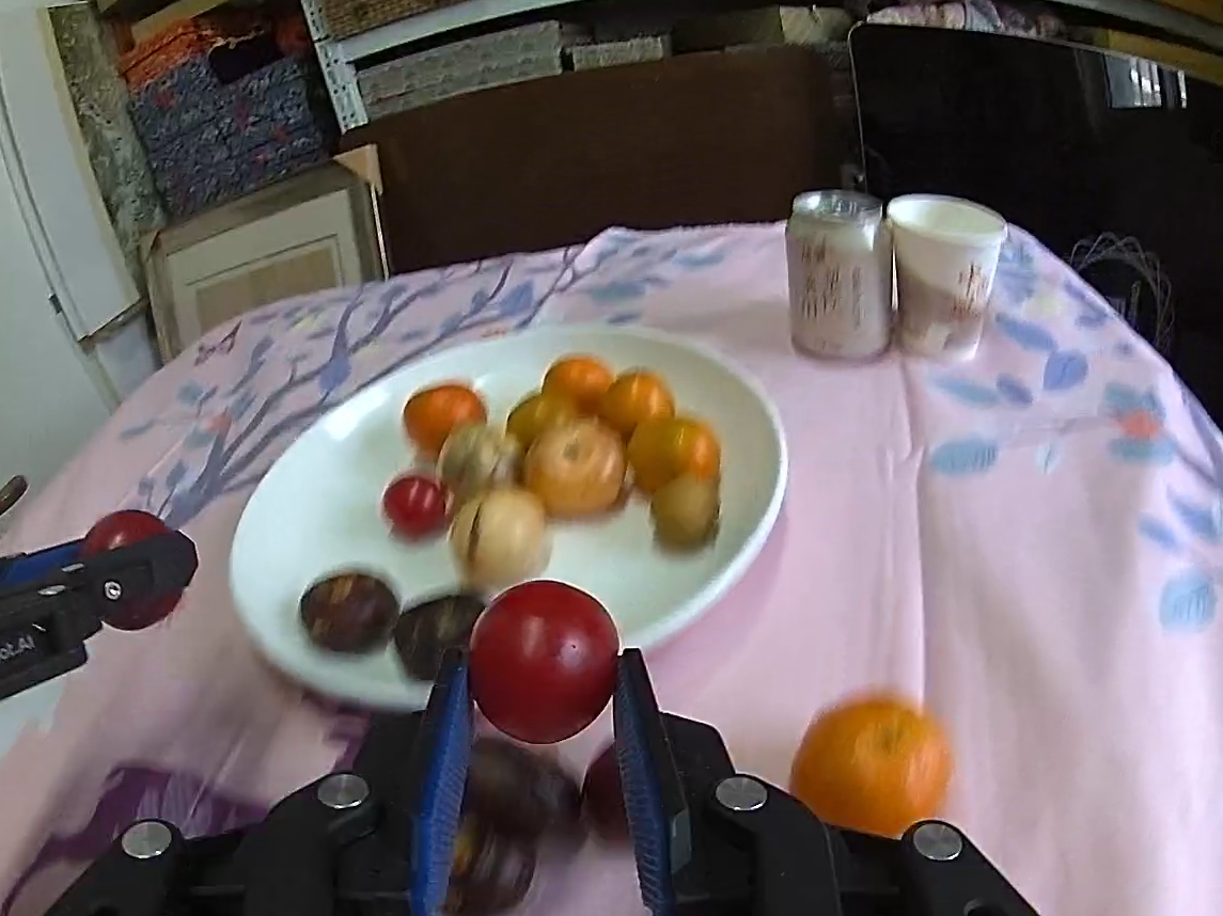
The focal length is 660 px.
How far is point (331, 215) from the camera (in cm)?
113.1
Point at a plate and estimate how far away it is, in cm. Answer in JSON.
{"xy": [739, 438], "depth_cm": 28.8}
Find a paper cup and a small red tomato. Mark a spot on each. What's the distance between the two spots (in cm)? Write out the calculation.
Paper cup: at (944, 272), depth ≈ 29.4 cm
Small red tomato: at (544, 667), depth ≈ 11.3 cm
Offset across the image ≈ 26.6 cm
Depth offset = 29.4 - 11.3 = 18.1 cm
Straight-line distance = sqrt(offset across the image^2 + depth offset^2) = sqrt(26.6^2 + 18.1^2) = 32.2 cm
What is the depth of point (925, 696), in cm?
19.2
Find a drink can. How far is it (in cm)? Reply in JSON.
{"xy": [837, 274], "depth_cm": 32.5}
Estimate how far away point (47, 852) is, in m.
0.20
